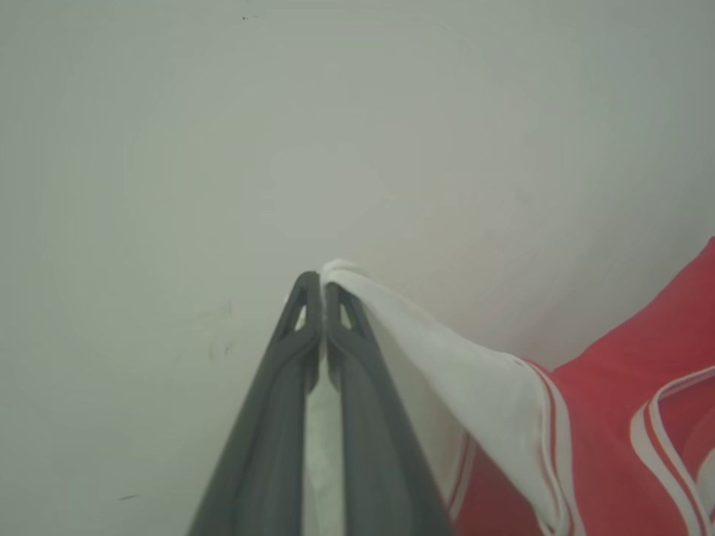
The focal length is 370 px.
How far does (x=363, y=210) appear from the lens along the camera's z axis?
31.6cm

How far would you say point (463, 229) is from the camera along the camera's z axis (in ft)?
1.094

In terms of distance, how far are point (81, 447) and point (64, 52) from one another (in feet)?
1.024

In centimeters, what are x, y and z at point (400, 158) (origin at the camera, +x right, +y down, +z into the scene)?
(3.7, -9.7, 32.0)

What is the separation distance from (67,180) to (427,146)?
0.293 m

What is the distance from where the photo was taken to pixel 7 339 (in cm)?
25.8

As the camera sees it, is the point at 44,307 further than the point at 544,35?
No

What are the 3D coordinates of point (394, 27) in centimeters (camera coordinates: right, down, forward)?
(3.2, -20.7, 30.6)

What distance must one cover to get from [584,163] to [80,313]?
1.505 ft

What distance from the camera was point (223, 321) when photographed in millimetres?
297

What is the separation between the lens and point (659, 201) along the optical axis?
377mm

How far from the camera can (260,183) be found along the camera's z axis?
0.295m

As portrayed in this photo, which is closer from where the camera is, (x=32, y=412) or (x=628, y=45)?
(x=32, y=412)

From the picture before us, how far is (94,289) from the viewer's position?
0.271 m

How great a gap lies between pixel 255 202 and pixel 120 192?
10.4cm

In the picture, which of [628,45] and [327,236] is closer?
[327,236]

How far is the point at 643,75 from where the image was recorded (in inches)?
14.07

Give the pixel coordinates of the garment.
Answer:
(679, 336)
